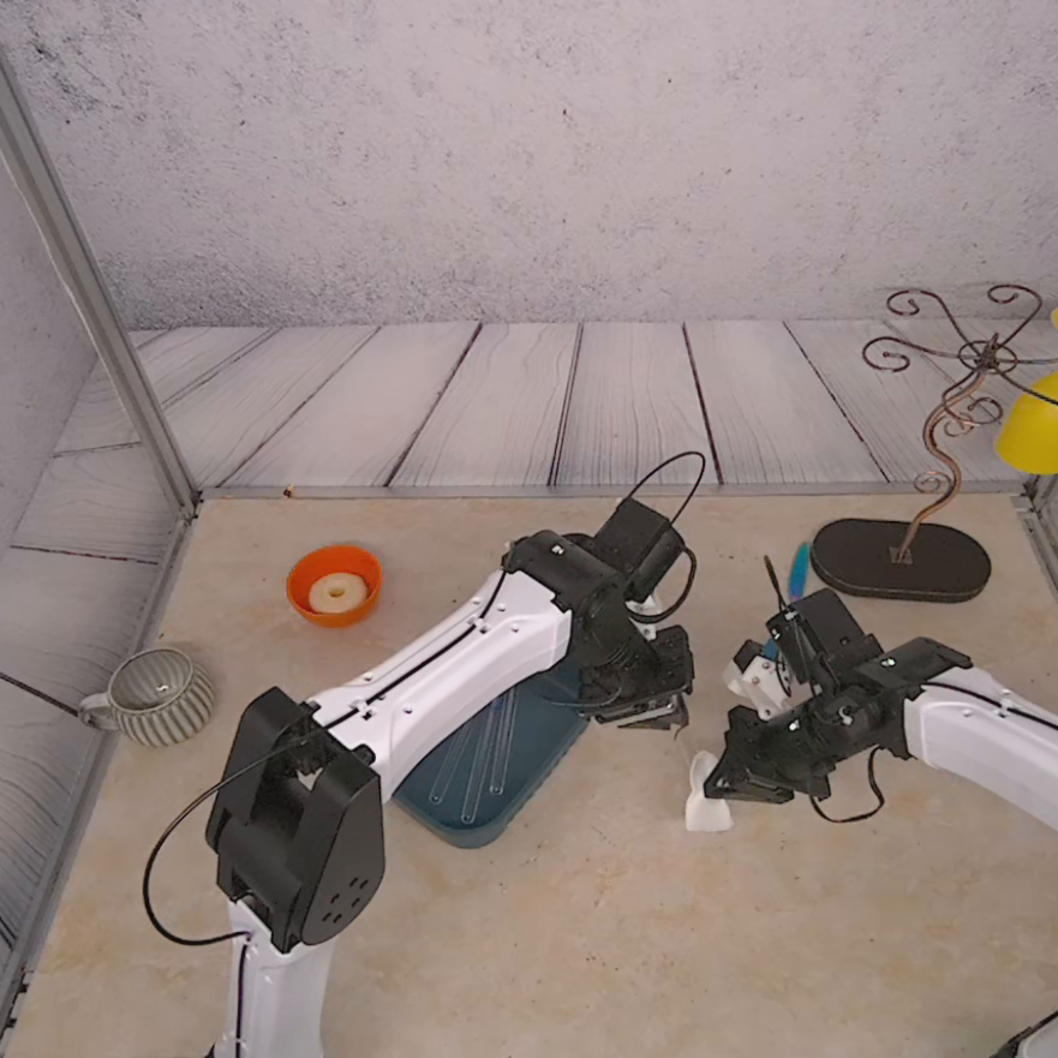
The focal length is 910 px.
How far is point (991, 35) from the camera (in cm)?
84.8
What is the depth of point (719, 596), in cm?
73.3
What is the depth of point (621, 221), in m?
0.99
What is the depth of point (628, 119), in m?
0.90
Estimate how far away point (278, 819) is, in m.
0.53
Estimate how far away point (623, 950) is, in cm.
85.0
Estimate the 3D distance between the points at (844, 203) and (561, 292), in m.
0.32
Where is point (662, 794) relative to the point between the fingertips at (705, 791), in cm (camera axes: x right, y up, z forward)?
-2.9, -3.0, 10.5
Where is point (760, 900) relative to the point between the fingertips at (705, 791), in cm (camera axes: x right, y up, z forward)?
5.9, -11.4, 3.4
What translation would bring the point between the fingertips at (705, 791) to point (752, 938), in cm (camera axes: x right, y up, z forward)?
4.6, -14.1, 1.0
